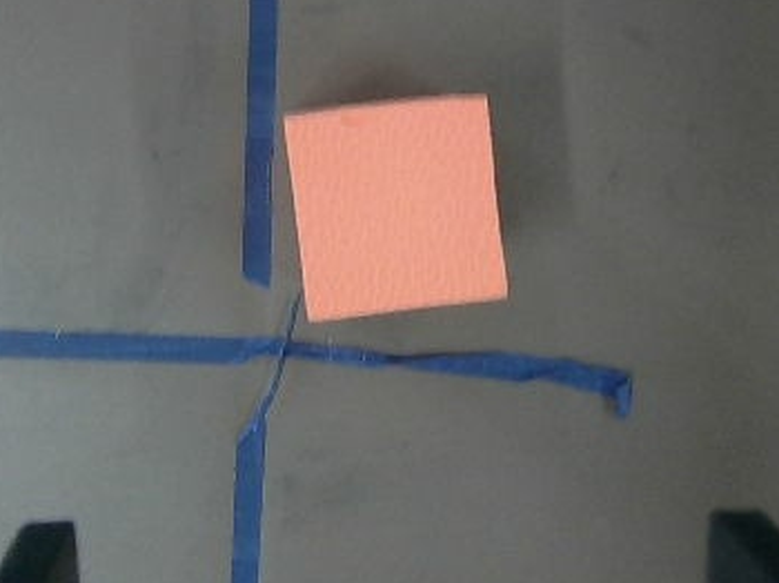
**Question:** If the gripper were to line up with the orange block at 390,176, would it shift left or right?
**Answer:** right

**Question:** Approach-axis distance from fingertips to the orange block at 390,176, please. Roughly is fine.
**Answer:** 142 millimetres

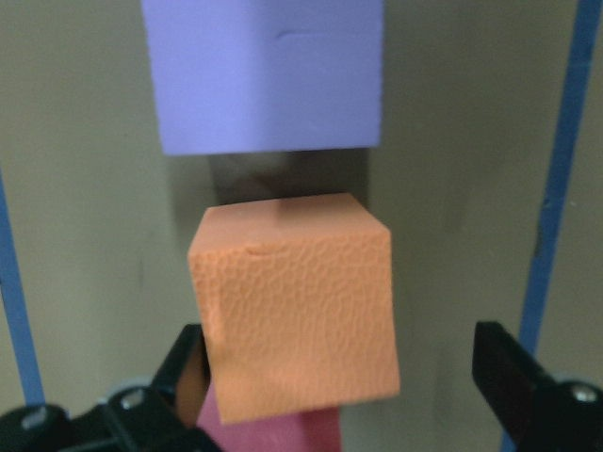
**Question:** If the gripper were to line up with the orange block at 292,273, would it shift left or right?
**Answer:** left

